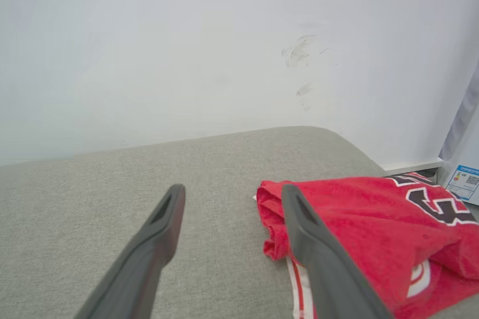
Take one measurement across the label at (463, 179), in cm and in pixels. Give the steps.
Real span ~ 8.0 cm
Endpoints: (453, 173), (477, 187)
Span in pixels = sqrt((477 - 453)**2 + (187 - 173)**2) = 28 px
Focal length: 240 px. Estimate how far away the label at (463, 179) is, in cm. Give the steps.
Distance = focal length * real span / span in pixels = 240 * 8.0 / 28 = 68.6 cm
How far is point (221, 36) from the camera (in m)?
0.525
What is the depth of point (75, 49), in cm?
49.7
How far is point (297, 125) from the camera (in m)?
0.665
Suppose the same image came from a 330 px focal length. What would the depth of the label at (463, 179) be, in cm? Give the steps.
Distance = focal length * real span / span in pixels = 330 * 8.0 / 28 = 94.3 cm
